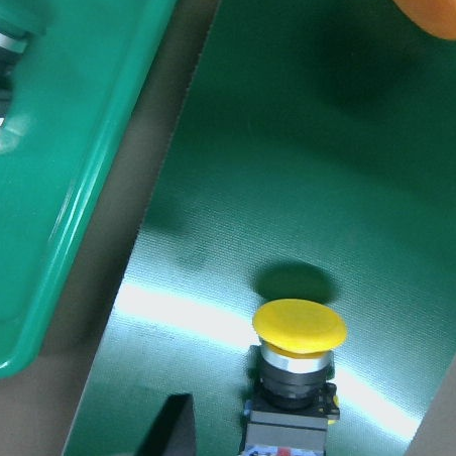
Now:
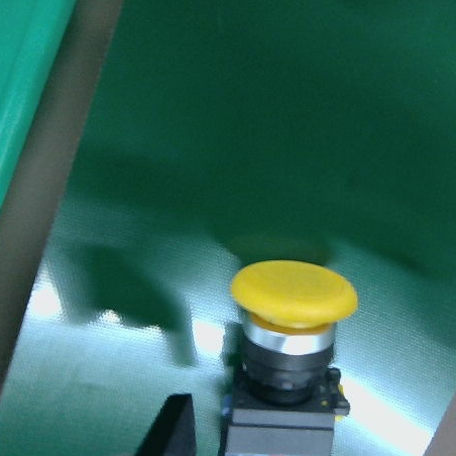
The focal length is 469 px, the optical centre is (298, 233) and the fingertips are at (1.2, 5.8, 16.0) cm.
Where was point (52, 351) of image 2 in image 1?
[121, 362]
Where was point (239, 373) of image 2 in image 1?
[258, 384]
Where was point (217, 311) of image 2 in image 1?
[243, 335]
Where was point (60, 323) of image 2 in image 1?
[127, 341]
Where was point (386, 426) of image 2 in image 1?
[381, 415]
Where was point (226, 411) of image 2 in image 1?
[247, 412]
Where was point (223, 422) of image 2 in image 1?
[244, 420]
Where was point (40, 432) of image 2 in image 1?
[109, 421]
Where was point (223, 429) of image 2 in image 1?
[244, 425]
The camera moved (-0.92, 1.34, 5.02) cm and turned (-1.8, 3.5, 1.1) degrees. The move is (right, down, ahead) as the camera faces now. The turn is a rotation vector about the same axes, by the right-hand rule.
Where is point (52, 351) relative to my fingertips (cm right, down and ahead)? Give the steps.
In image 1: (121, 362)
Lens distortion: small
Corrected for the turn = (121, 362) rotated by (1.8, -3.5, -1.1) degrees = (92, 353)
Shift in x = 92 - 52 = 40 px
Pixels from centre = 92 - 298 = -206 px
Depth = (focal length * move right - pixels from centre * move ahead) / shift = (469 * (-0.92) - (-206) * 5.02) / 40 = (-431.48 - (-1034.12)) / 40 = 602.64 / 40 = 15.1 cm
Right of the camera = (x - centre x) * depth / focal length = (52 - 298) * 15.1 / 469 = -7.9 cm
Down from the camera = (y - centre y) * depth / focal length = (351 - 233) * 15.1 / 469 = 3.8 cm
Offset = (right, down, depth) - fingertips = (-7.9, 3.8, 15.1) - (1.2, 5.8, 16.0) = (-9.1, -2.0, -0.9) cm
Between the fingers? no
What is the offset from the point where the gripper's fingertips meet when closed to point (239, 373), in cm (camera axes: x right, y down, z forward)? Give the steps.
In image 1: (258, 384)
Lens distortion: small
Corrected for the turn = (258, 384) rotated by (1.8, -3.5, -1.1) degrees = (232, 370)
Shift in x = 232 - 239 = -7 px, too small to triangulate
Depth ~ 14.8 cm
Right of the camera = (x - centre x) * depth / focal length = (239 - 298) * 14.8 / 469 = -1.9 cm
Down from the camera = (y - centre y) * depth / focal length = (373 - 233) * 14.8 / 469 = 4.4 cm
Offset = (right, down, depth) - fingertips = (-1.9, 4.4, 14.8) - (1.2, 5.8, 16.0) = (-3.1, -1.4, -1.2) cm
Between the fingers? maybe
